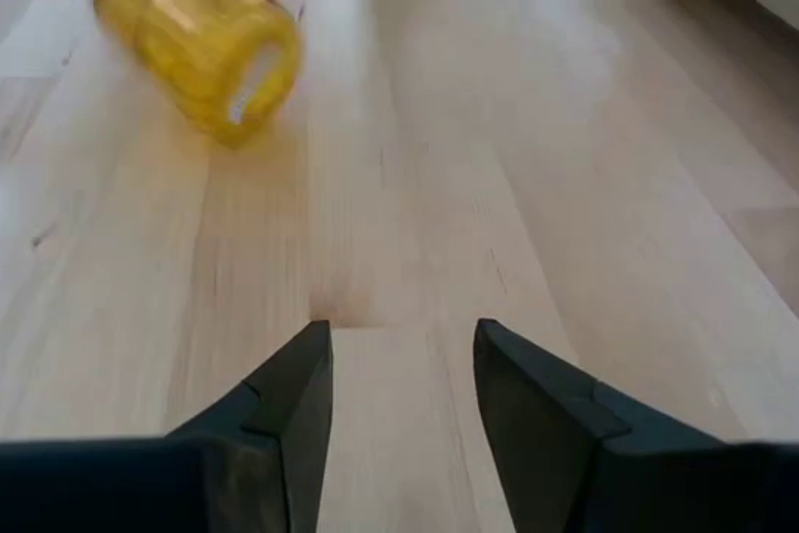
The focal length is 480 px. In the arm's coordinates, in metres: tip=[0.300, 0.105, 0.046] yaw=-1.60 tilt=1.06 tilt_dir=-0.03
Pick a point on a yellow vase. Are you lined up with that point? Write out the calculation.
Yellow vase: at (216, 45)
Spot straight below the gripper: (390, 438)
Gap right in the image ≈ -0.069 m
Gap up in the image ≈ 0.145 m
Image right, in the arm's axes = (cos(yaw), sin(yaw)) = (cos(-1.60), sin(-1.60)) = (-0.029, -1.000)
Image up, in the arm's axes = (-sin(yaw), cos(yaw)) = (1.000, -0.029)
Move = gap right × image right + gap up × image up = -0.069 × (-0.029, -1.000) + 0.145 × (1.000, -0.029) = (0.147, 0.065) m
New position = tip + move = (0.300, 0.105) + (0.147, 0.065) = (0.447, 0.170) m
Length of the move = √(0.147² + 0.065²) = 0.161 m
Lined up (within 0.02 m)? 0.161 ≥ 0.02, so no
